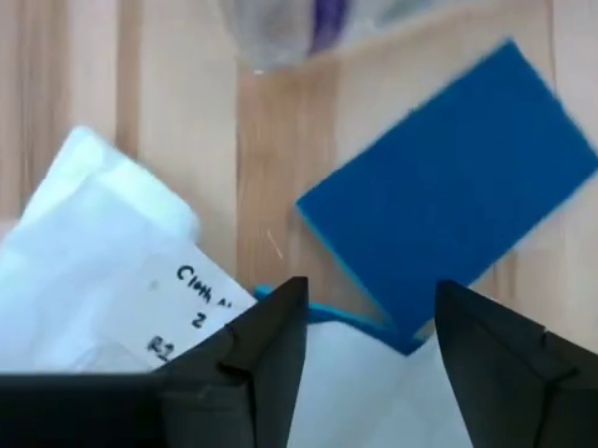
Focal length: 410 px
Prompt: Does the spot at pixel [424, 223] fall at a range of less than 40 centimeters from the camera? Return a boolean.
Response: True

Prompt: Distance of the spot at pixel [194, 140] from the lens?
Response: Roughly 15.6 centimeters

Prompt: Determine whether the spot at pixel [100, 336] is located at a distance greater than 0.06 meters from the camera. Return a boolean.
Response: True

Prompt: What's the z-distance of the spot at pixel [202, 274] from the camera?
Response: Roughly 13.4 centimeters

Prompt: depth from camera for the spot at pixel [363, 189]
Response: Roughly 14.5 centimeters

